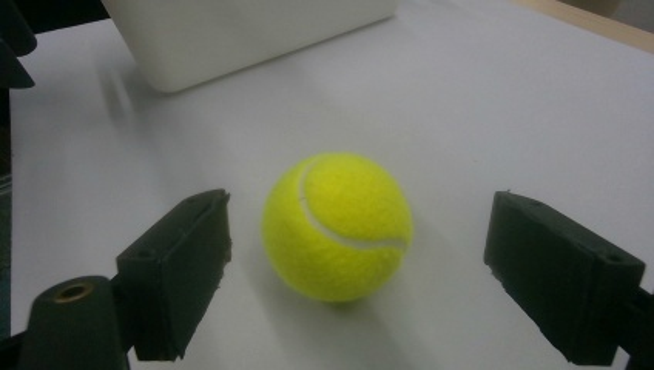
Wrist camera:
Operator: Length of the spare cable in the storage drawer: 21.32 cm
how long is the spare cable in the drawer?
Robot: 21.32 cm
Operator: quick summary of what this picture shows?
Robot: A yellow-green tennis ball sits on a white surface between two dark gripper fingers, with part of a white object behind it.
Operator: Figure out the depth difference between the point at (369, 100) and the closer point at (528, 276)
Answer in metres. Digits only.
Robot: 0.192
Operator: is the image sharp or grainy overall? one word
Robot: Grainy
Operator: Quick one: depth of the ball @ (337, 225) (metres)? Digits only.
Robot: 0.123
Operator: From the viewpoint of this shot, is the point at (70, 264) under 0.1 m away? Return a boolean.
Robot: false
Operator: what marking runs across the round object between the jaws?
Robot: a curved white seam line
